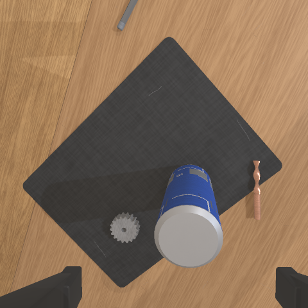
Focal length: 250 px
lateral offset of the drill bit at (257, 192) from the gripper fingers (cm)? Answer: From here, 11.0 centimetres right.
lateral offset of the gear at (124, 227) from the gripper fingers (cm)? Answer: From here, 5.3 centimetres left.
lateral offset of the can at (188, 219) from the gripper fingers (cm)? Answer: From here, 1.3 centimetres right.
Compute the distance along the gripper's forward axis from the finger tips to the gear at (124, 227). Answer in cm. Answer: 21.2 centimetres forward.
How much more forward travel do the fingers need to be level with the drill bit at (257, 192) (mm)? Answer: About 189 millimetres, forward only.
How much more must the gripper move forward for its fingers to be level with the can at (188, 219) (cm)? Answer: I'd say 7.1 centimetres.
